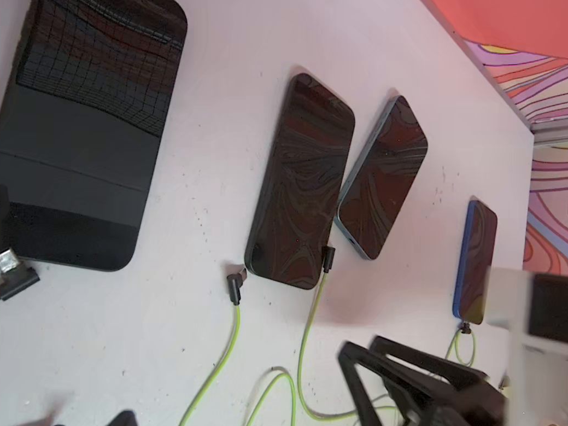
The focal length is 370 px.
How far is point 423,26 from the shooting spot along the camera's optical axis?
0.41m

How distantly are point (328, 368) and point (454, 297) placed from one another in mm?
230

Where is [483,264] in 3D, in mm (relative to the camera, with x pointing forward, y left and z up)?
(498, -271, -66)

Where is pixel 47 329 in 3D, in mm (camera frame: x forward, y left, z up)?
(179, 117, -54)

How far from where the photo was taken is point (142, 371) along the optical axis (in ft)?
0.69

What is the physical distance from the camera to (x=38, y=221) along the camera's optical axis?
0.566ft

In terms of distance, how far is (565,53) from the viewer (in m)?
0.50

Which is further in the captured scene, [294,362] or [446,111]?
[446,111]

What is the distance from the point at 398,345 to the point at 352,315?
0.199 feet

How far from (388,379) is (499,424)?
0.209 feet

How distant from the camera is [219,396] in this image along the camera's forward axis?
0.795 feet

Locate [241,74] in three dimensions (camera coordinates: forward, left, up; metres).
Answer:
(0.255, 0.029, 0.089)

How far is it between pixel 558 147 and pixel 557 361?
2.073 ft

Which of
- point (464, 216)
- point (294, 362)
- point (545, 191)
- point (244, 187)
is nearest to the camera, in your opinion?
point (244, 187)

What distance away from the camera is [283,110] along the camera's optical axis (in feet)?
0.91

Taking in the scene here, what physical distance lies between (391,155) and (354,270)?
11.2cm

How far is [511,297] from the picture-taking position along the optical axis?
0.20 meters

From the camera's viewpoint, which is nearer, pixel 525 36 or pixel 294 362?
pixel 294 362

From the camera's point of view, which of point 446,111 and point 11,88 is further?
point 446,111

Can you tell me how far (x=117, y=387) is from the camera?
0.659 feet

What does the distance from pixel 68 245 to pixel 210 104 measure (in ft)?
0.38

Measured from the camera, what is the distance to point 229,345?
0.25 metres

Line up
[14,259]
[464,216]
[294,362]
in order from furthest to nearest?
[464,216] > [294,362] > [14,259]
